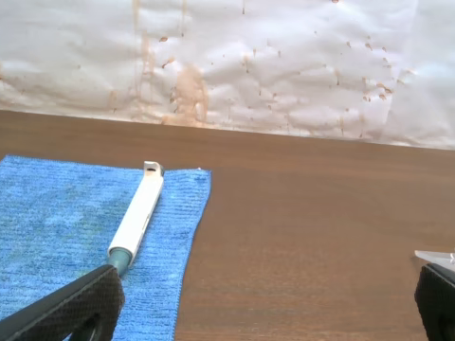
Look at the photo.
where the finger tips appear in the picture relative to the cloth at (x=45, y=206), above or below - below
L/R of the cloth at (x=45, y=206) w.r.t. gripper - left
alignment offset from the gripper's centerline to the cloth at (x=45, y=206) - 27.1 cm left, then 12.4 cm down
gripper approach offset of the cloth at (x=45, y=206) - 21.7 cm
